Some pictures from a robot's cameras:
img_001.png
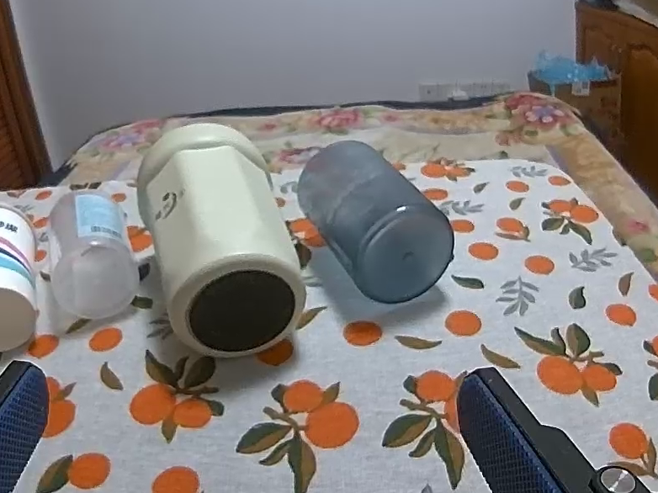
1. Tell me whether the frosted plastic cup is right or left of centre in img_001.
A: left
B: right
A
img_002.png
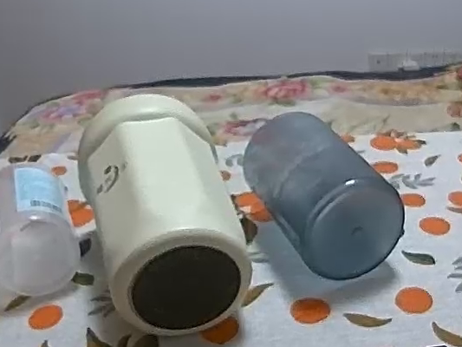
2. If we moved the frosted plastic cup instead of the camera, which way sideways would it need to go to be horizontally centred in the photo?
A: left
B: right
B
